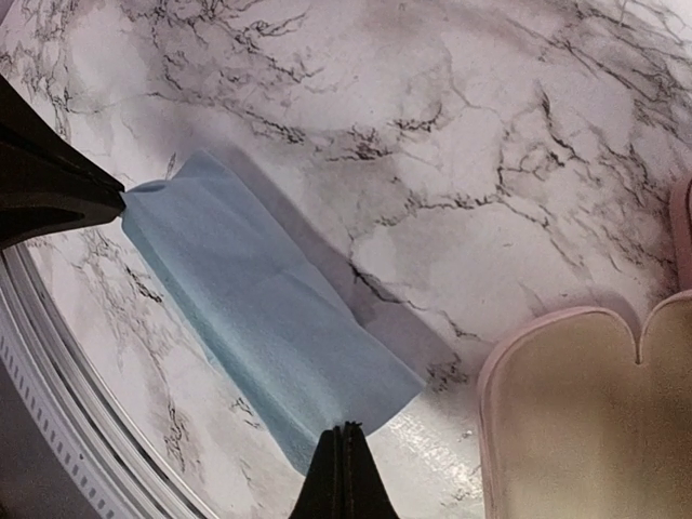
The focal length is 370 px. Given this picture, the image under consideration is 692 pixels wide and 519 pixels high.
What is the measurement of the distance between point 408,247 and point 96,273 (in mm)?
170

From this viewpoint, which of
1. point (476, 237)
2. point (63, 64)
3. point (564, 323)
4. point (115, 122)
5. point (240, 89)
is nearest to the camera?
point (564, 323)

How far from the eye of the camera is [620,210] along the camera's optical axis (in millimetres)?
110

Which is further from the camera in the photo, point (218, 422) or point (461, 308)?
point (218, 422)

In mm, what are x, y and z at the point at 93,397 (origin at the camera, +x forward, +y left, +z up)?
(191, 155, -89)

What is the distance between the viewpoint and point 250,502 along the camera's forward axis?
0.156m

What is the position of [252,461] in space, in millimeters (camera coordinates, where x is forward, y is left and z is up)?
(155, 40, -96)

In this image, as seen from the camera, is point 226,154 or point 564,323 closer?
point 564,323

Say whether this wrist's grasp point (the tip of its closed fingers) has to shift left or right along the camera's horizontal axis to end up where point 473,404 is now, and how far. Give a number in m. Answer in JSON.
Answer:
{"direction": "right", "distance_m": 0.050}

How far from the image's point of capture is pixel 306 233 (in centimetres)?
14.4

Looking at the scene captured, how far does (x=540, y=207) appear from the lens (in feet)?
0.391

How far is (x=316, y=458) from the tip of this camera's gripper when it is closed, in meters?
0.018

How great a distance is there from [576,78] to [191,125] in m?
0.168

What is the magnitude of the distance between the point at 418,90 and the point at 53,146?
5.04 inches

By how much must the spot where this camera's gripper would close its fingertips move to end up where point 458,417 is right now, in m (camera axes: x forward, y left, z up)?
(0.035, -0.045, -0.009)

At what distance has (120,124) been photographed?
0.576ft

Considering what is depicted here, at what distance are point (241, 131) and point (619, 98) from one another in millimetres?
157

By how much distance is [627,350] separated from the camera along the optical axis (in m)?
0.096

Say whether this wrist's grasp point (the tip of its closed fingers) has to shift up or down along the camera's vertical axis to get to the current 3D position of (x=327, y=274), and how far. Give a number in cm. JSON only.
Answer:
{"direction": "up", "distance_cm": 4.5}

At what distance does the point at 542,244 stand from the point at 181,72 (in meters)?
0.182

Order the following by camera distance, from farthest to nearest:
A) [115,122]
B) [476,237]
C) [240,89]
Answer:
[115,122], [240,89], [476,237]

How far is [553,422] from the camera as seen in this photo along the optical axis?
4.04 inches

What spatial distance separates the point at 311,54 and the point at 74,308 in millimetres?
198

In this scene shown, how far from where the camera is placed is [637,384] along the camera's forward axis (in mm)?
94

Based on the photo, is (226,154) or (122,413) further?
(122,413)

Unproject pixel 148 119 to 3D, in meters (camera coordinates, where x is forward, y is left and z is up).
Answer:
(0.169, 0.098, 0.072)

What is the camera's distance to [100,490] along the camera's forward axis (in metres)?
0.196
